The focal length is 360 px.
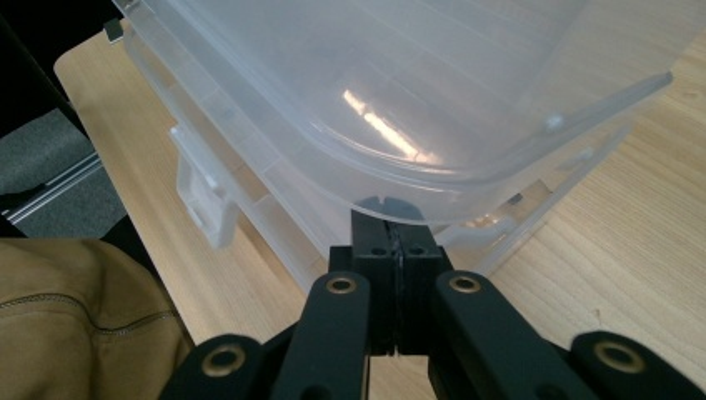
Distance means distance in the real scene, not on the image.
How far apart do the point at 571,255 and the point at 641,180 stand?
0.269 feet

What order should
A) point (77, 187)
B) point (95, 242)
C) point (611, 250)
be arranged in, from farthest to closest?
point (77, 187)
point (95, 242)
point (611, 250)

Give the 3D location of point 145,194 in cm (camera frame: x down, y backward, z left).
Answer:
(-0.7, -33.7, 19.3)

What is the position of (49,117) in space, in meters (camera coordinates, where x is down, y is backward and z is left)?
(-0.323, -1.384, 1.167)

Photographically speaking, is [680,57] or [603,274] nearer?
[603,274]

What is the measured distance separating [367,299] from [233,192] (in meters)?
0.15

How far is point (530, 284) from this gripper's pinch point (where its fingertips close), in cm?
17.6

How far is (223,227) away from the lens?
0.740 ft

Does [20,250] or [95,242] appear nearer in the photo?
[20,250]

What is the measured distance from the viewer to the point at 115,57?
17.67 inches

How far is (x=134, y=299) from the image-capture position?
1.073ft

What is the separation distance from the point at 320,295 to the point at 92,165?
1.49 metres

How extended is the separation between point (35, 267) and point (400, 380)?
282mm

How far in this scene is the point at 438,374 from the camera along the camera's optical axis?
7.4 centimetres

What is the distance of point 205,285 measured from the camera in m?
0.28

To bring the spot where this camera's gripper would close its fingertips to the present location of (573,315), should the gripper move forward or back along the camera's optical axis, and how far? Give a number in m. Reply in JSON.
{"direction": "forward", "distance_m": 0.115}

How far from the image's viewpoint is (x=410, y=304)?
0.08m

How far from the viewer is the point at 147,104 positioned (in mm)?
397

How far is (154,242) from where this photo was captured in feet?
1.02

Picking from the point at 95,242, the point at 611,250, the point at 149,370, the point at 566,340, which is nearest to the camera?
the point at 566,340

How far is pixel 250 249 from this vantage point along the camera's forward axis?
290 mm

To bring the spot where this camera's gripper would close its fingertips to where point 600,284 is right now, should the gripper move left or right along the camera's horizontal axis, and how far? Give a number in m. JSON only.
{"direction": "right", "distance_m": 0.153}

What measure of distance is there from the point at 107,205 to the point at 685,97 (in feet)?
4.52

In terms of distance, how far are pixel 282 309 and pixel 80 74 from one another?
1.355 ft

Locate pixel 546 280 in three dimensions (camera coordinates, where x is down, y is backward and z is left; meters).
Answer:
(0.053, -0.240, -0.130)

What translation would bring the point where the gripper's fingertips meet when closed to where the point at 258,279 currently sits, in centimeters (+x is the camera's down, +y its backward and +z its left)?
(5.1, -16.3, 8.0)

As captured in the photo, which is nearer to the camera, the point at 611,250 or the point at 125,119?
the point at 611,250
